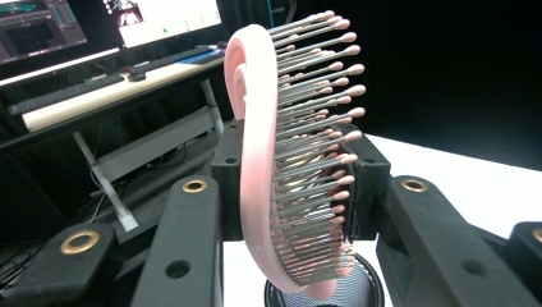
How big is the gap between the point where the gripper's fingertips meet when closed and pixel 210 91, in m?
1.696

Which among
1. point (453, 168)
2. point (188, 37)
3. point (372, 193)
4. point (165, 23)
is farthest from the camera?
point (188, 37)

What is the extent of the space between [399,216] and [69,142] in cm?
194.5

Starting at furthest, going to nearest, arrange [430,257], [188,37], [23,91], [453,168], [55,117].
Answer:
[188,37], [23,91], [55,117], [453,168], [430,257]

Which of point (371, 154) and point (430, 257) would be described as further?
point (371, 154)

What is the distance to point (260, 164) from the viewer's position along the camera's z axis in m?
0.076

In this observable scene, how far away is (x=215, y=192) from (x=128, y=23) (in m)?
1.591

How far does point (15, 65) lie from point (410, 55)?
151.6cm

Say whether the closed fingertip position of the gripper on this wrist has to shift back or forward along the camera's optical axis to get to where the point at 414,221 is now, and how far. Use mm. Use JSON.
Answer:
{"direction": "back", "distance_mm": 43}

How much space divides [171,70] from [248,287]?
3.660 ft

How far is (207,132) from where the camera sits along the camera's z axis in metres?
2.437

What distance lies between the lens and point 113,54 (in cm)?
134.5

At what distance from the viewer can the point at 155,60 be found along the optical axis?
1551mm

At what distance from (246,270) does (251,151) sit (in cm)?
32.0

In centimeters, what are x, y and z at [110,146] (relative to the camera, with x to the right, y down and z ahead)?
(-95.5, -4.4, 164.3)

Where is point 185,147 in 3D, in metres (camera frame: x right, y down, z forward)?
(-0.701, -0.050, 2.290)

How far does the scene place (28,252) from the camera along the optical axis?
1498mm

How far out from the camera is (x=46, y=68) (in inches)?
46.94

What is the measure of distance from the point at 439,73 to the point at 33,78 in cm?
157.3

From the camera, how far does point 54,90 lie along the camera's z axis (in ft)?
4.279

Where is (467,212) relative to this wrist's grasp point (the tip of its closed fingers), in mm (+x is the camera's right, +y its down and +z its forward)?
(256, 83, 258)

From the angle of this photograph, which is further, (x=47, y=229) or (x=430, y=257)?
(x=47, y=229)

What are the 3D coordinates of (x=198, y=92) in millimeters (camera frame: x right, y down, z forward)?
(-498, -421, 1913)

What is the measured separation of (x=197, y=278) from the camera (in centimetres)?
5.0

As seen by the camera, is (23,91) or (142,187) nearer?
(23,91)

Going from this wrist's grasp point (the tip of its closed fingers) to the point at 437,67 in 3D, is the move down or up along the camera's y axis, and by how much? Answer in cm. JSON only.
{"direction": "up", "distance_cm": 26.6}

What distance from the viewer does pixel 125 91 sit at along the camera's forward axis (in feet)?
3.433
